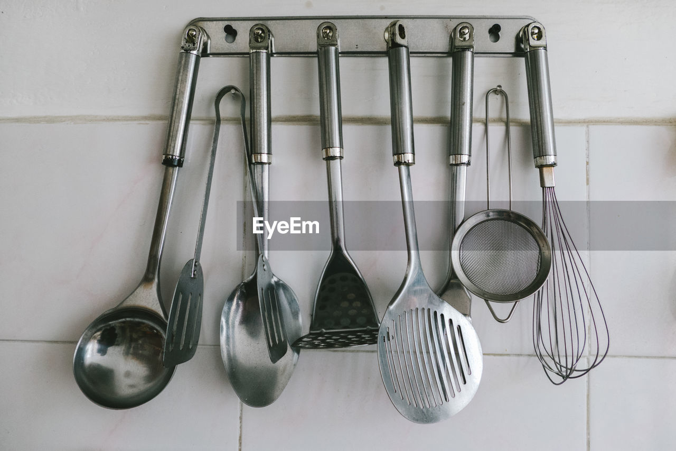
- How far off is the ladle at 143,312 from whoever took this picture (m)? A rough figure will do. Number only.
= 0.48
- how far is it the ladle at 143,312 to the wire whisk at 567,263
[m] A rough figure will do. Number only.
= 0.38
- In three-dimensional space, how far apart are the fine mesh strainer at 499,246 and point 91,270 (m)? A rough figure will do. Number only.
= 0.37
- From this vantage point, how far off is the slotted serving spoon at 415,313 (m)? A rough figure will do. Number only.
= 0.46
